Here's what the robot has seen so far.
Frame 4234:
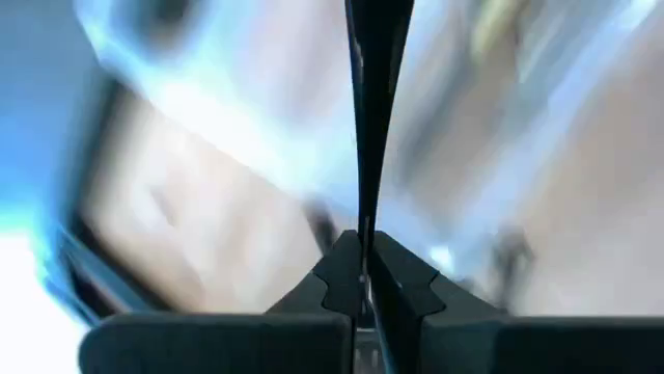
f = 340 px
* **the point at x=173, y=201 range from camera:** 31.8cm
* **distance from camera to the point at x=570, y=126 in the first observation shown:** 20.8cm
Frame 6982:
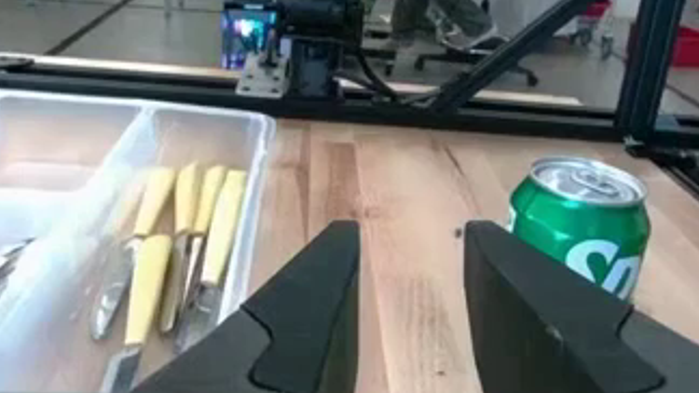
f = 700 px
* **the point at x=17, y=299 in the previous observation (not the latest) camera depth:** 40.3cm
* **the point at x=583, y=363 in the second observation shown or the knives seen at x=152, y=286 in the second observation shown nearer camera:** the point at x=583, y=363 in the second observation shown
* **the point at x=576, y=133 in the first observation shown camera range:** 20.7cm
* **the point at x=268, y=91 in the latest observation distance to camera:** 75.4cm
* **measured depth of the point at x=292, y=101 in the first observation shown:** 26.8cm
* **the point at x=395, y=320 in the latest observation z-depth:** 41.3cm
